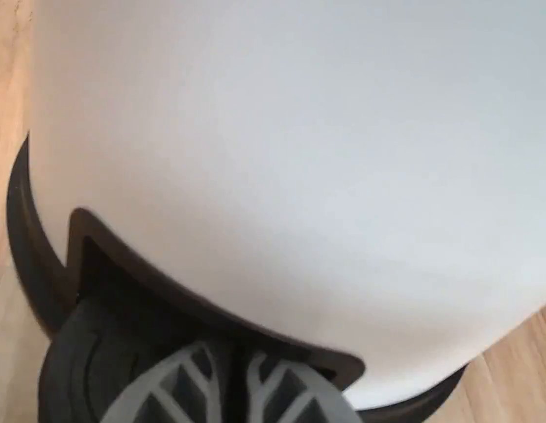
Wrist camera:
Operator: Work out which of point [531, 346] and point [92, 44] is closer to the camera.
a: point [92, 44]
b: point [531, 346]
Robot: a
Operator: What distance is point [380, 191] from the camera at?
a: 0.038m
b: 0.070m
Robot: b
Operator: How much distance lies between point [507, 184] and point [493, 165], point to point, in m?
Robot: 0.004m
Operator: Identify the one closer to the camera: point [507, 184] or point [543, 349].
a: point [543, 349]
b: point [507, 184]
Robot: b
